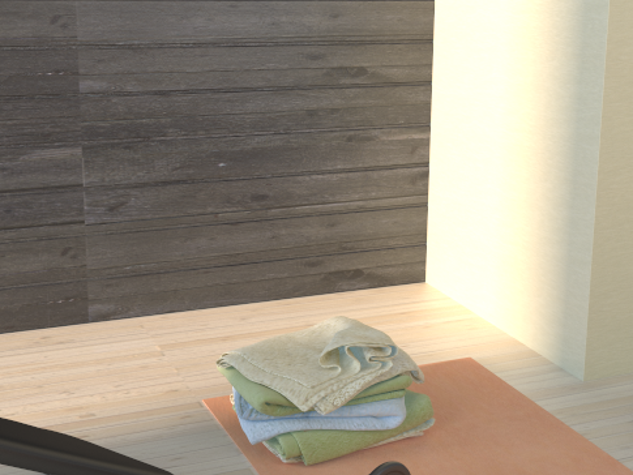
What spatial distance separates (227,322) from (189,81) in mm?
676

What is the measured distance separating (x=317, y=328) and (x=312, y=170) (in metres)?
0.77

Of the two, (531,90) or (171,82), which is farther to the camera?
(171,82)

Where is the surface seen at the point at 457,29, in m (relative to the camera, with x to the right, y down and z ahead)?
(0.41, -0.60, 3.30)

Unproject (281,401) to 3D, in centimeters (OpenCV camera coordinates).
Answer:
(-7, 34, 242)

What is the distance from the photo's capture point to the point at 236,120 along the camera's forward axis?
3.29m

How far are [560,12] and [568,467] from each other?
1115 mm

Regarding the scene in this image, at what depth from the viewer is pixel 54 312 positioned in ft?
10.6

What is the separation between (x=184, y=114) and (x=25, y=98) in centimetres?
42

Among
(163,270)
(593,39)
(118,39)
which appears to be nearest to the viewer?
(593,39)

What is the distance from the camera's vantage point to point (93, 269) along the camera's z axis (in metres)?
3.24

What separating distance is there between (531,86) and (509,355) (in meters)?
0.71

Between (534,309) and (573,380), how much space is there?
253 mm

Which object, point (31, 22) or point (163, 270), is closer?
point (31, 22)

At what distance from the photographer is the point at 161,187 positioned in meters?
3.25

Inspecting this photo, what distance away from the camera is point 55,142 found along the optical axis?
313 cm

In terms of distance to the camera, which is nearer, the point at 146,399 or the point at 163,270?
the point at 146,399

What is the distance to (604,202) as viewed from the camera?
9.01ft

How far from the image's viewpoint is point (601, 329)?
2.84 meters

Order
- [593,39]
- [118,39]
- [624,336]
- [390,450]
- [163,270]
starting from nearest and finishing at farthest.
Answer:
1. [390,450]
2. [593,39]
3. [624,336]
4. [118,39]
5. [163,270]

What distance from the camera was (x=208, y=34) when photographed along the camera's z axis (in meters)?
3.19

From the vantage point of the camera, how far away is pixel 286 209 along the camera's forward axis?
11.2 feet

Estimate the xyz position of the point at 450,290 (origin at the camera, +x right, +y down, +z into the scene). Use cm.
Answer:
(41, 16, 349)
